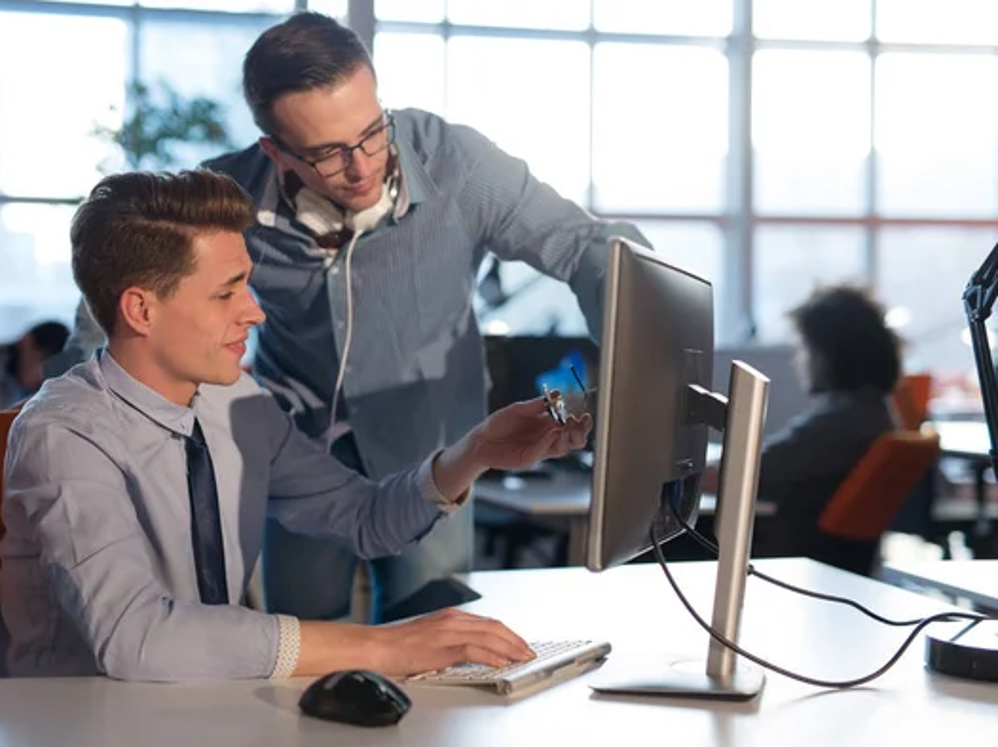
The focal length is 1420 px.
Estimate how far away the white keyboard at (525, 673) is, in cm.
133.9
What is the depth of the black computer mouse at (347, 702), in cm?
117.4
